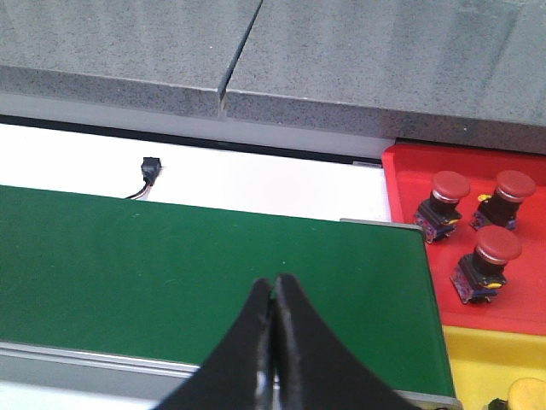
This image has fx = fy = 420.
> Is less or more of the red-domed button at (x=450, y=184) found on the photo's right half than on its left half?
More.
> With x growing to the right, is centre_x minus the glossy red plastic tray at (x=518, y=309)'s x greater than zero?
No.
